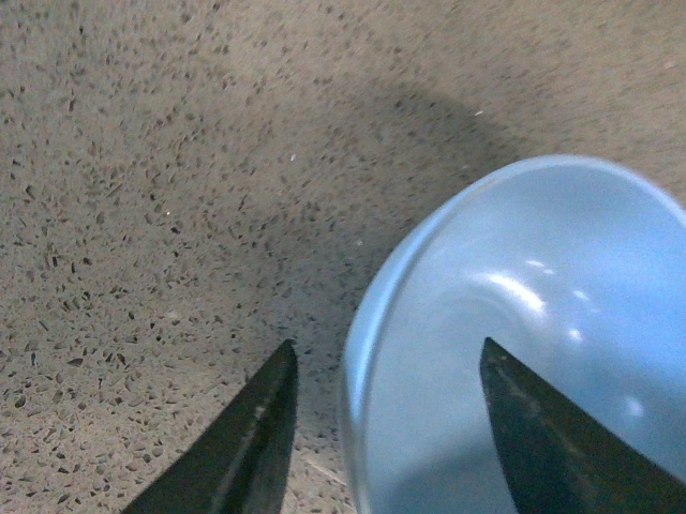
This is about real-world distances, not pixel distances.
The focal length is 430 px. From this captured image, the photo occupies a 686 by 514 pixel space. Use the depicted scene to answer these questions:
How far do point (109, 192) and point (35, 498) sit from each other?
0.292ft

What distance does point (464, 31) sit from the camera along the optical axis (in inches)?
7.25

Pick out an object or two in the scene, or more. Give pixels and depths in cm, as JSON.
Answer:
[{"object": "blue bowl", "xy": [536, 320], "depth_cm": 16.6}]

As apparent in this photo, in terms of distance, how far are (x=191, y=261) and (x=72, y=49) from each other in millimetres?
76

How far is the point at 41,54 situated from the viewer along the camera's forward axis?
0.130m

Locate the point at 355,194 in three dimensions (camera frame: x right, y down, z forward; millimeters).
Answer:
(5, -26, 160)

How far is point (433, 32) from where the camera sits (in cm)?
17.9

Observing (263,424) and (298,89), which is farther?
(298,89)

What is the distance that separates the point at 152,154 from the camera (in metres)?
0.138

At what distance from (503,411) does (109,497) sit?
11.2 cm

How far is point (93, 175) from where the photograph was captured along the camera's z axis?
0.430ft

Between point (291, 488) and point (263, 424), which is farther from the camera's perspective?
point (291, 488)

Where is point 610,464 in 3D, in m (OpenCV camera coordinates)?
(0.040, 0.030, 0.064)

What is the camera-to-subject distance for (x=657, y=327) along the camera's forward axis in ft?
0.484

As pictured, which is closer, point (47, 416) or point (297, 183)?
point (47, 416)

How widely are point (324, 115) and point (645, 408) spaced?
0.510 ft

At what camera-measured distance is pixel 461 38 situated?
183 millimetres

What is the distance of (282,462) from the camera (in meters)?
0.088
